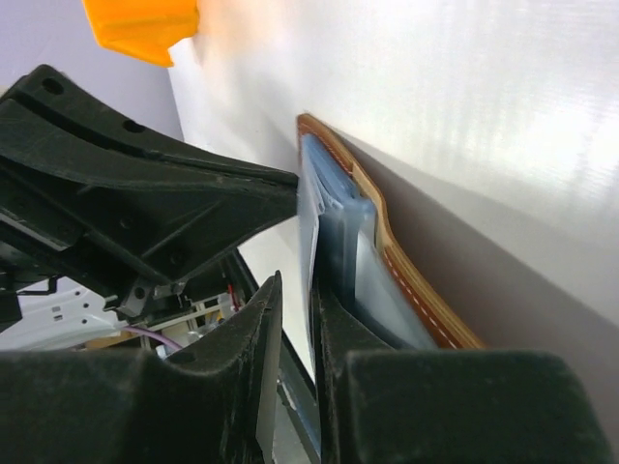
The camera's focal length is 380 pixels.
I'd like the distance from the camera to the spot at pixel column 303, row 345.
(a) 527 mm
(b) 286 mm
b
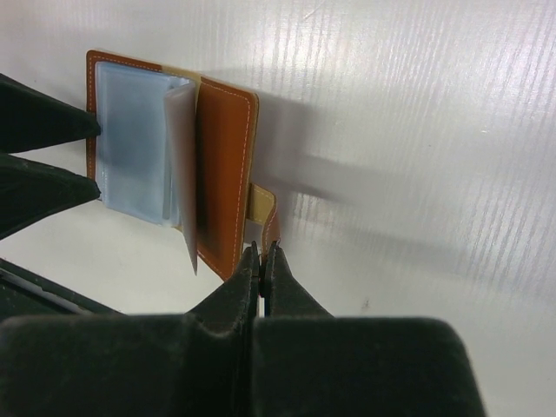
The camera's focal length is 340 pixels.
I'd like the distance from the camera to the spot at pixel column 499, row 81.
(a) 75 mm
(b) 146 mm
b
